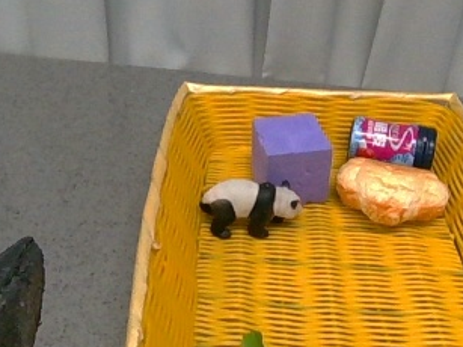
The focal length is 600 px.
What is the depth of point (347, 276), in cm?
46.9
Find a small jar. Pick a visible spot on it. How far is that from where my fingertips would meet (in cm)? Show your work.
Where the fingertips would meet: pixel (294, 258), depth: about 10.2 cm
Small jar: pixel (400, 144), depth: about 55.3 cm
Forward = object depth - fingertip depth = 55.3 - 10.2 = 45.1 cm
Right of the fingertips: about 14.3 cm
Down from the fingertips: about -2.3 cm
Distance = sqrt(forward^2 + right^2 + down^2) = sqrt(45.1^2 + 14.3^2 + (-2.3)^2) = 47.4 cm
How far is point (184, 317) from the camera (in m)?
0.405
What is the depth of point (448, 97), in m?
0.608
